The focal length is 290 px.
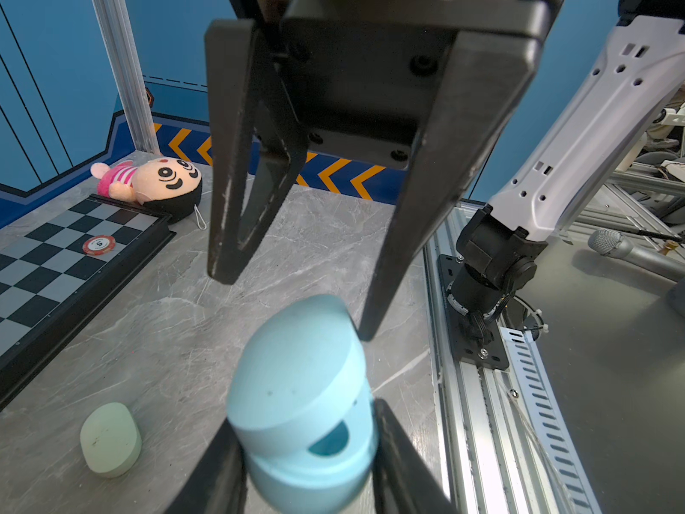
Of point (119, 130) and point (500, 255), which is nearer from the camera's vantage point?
point (500, 255)

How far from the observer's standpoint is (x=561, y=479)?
0.325 m

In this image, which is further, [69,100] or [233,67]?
[69,100]

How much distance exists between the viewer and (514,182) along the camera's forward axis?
1.201ft

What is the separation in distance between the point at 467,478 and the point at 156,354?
14.21 inches

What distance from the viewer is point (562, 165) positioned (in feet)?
1.066

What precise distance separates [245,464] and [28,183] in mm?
700

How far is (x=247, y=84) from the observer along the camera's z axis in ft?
0.282

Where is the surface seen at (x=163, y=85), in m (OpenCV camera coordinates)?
(-0.429, -0.382, 0.633)

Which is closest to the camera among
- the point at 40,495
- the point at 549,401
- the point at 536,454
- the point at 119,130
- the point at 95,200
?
the point at 40,495

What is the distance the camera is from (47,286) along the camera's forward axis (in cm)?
31.6

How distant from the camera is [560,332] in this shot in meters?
0.476

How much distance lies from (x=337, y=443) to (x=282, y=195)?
0.092 m

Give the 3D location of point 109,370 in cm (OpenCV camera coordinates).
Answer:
(-26.6, 12.1, 30.1)

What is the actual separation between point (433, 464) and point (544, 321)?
0.982 ft

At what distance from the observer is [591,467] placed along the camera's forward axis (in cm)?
34.3

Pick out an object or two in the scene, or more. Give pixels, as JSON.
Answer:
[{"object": "light blue charging case", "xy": [295, 386]}]

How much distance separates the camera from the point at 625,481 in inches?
13.37
